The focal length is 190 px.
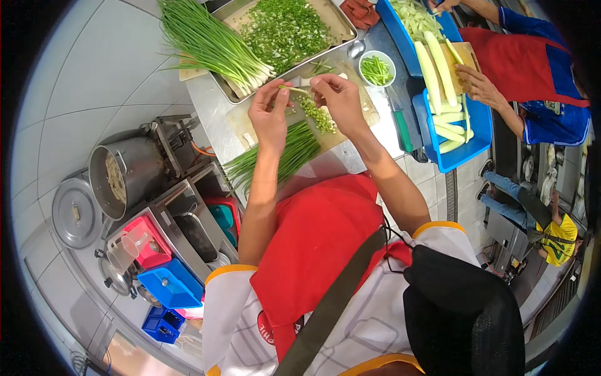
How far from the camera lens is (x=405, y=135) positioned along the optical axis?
0.48 meters

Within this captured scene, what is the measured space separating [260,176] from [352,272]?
21.9cm

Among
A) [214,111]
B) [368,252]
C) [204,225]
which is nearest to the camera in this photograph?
[368,252]

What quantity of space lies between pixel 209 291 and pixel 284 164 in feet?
1.10

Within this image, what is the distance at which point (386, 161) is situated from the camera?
0.33m

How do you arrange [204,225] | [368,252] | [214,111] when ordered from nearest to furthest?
[368,252], [214,111], [204,225]

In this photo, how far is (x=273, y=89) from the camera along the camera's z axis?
303 millimetres

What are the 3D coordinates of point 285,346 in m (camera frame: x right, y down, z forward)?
(-0.023, 0.169, 0.156)

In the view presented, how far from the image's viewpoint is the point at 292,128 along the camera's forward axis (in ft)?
1.48

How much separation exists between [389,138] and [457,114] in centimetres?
29.2

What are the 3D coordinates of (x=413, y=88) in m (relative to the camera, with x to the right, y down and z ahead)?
(0.312, -0.292, 0.444)

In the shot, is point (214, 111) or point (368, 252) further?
point (214, 111)

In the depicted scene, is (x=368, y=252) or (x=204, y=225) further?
(x=204, y=225)

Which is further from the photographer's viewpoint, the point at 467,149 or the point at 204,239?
the point at 204,239

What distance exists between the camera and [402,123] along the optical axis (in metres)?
0.47

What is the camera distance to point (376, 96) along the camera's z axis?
17.69 inches

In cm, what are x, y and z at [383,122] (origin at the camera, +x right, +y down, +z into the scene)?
(20.9, -18.0, 47.4)

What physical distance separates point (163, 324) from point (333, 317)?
1075mm

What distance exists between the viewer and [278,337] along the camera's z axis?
6.48 inches

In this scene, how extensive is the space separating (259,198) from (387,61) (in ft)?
1.47

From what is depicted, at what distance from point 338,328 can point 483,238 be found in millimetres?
3112

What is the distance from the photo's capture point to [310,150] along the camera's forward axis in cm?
47.6

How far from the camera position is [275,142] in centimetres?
31.6
